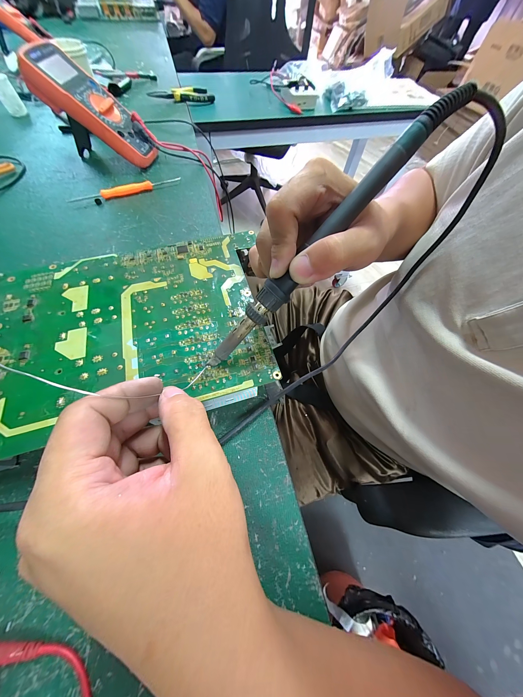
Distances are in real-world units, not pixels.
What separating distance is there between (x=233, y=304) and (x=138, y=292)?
0.099 meters

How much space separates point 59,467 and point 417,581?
1.145 metres

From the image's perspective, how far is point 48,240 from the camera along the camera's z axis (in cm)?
30.9

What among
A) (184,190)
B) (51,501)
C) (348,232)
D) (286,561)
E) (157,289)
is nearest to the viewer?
(51,501)

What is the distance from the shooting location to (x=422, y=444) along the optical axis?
8.75 inches

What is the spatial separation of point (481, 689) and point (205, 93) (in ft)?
5.718

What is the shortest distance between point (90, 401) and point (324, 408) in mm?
375

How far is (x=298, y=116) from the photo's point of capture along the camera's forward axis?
1.859 ft

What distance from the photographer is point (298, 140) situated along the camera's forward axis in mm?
634

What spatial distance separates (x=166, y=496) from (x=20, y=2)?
72.18 inches

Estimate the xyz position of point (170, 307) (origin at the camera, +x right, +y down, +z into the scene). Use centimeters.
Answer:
(-9.1, -4.1, 22.1)

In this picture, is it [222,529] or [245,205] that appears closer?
[222,529]

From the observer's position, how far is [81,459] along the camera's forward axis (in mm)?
86

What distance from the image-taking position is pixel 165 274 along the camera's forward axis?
0.242m

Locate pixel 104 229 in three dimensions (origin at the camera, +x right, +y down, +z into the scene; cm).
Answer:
(-22.9, -17.3, 32.2)

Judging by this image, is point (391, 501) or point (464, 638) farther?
point (464, 638)

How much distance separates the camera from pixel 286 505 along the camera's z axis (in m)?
0.178

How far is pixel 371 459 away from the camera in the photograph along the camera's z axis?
38.0 cm

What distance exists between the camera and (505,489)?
0.162 metres

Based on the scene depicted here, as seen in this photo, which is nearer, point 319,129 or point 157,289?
point 157,289

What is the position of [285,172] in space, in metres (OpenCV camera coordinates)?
(0.157, -1.152, 1.440)

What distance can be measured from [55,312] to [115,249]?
13.7cm

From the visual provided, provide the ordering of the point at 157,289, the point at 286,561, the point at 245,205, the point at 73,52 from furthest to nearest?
the point at 245,205
the point at 73,52
the point at 157,289
the point at 286,561
